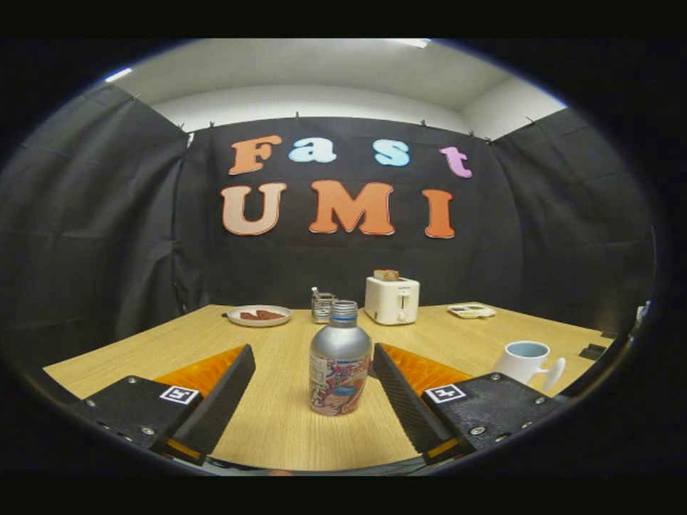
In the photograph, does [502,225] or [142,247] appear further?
[502,225]

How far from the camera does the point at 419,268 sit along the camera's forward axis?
32.77 inches

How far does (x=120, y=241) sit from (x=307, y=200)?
27.75 inches

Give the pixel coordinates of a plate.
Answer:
[259,315]

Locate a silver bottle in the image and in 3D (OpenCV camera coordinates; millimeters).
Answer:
(340, 365), at (0, 115, 198)

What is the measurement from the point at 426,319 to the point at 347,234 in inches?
16.63

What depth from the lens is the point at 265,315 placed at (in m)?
0.63

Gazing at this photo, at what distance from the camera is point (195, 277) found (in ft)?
2.56

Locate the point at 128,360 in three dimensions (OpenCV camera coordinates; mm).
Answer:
(-383, 217, 248)

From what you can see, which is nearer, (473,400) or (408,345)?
(473,400)

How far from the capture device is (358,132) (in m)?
0.84

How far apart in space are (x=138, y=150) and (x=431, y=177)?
1158 millimetres

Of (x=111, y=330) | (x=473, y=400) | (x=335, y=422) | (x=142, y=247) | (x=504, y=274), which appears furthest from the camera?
(x=504, y=274)

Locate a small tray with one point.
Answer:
(471, 310)

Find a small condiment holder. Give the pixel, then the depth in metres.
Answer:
(322, 306), 0.623 metres

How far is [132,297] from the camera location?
57.2 cm

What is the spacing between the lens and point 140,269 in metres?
0.62

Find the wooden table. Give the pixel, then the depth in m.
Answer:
[273, 422], 0.189 m

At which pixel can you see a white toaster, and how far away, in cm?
(392,300), 58.2 cm

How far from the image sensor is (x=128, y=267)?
22.11 inches

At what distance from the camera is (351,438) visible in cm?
16.9

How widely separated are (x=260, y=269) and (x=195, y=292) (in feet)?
0.99

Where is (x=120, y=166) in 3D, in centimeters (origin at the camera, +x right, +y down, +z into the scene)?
(-74.3, -38.9, 46.4)
